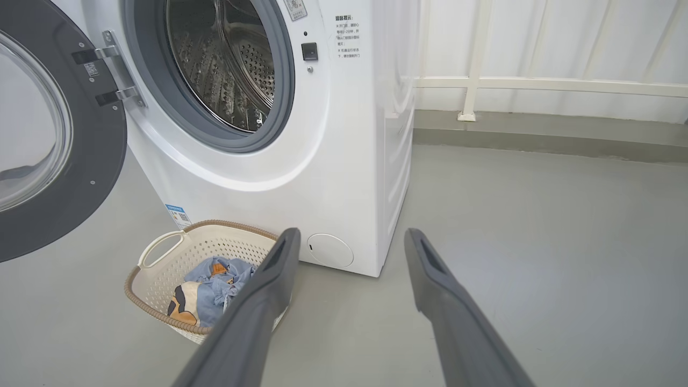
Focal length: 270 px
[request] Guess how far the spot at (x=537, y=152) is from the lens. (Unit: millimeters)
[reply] 999 mm
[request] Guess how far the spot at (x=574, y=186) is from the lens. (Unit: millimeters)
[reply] 804 mm
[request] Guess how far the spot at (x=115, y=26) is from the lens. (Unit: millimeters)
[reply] 442 mm
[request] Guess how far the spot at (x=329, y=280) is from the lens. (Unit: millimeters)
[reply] 603 mm
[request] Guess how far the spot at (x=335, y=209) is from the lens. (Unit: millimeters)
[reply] 495 mm
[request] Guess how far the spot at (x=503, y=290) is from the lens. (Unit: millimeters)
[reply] 543 mm
